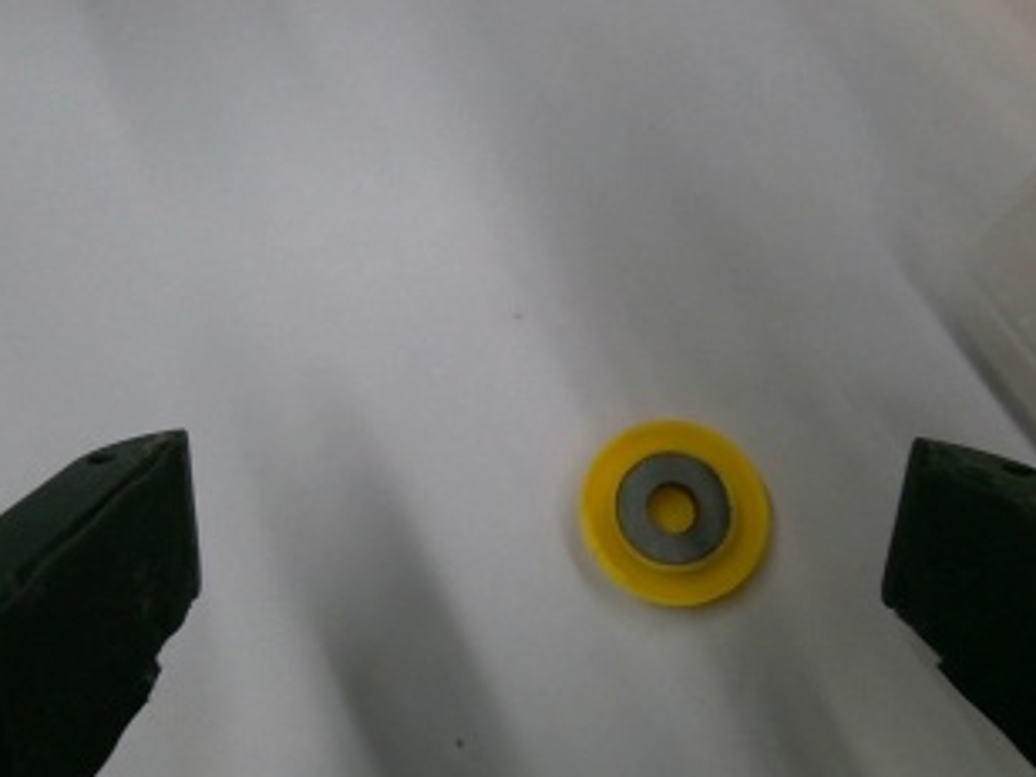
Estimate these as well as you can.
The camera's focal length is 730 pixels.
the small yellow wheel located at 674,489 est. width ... 0.030 m
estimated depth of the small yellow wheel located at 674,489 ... 0.120 m
